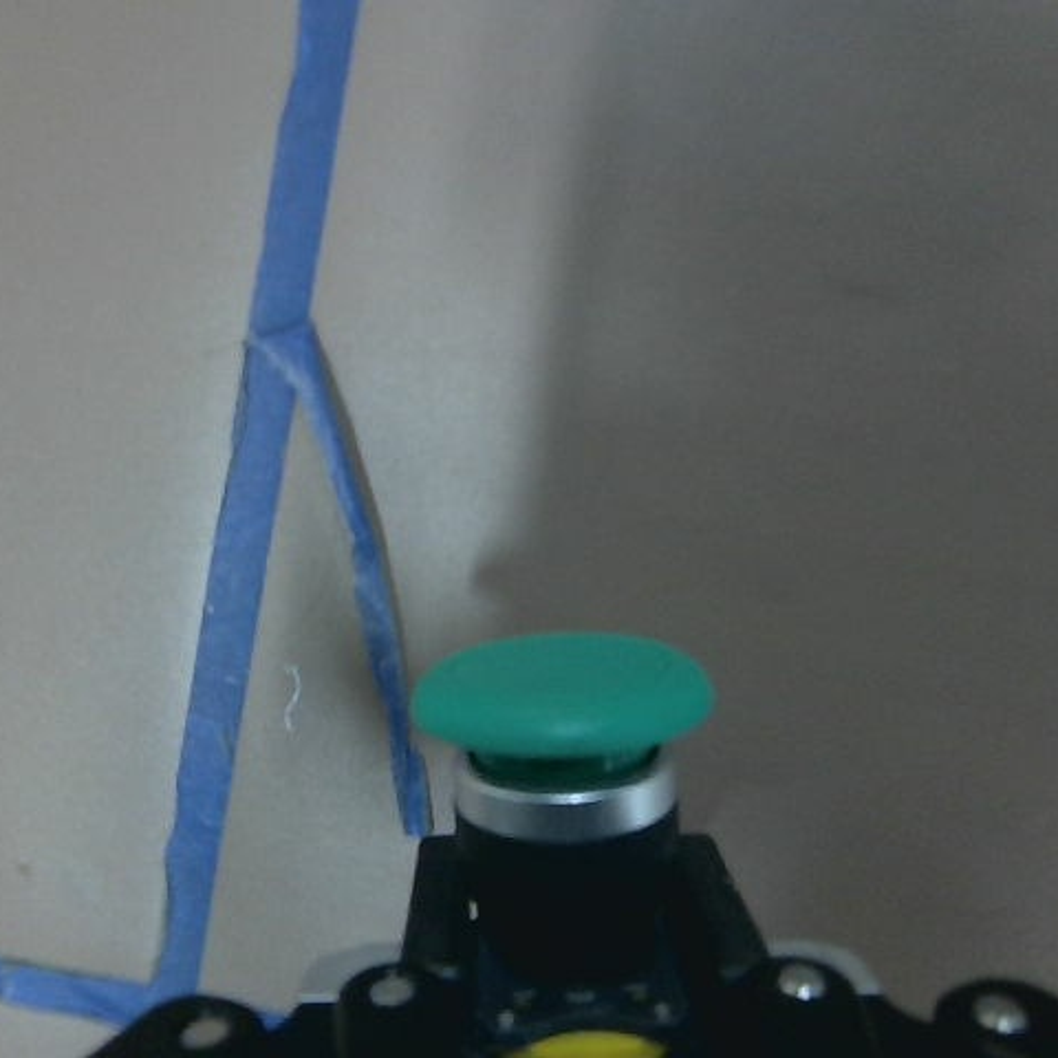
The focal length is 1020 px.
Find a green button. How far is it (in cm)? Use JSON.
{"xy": [574, 695], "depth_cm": 14.6}
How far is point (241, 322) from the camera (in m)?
0.175
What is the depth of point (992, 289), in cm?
16.8
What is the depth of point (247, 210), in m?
0.172
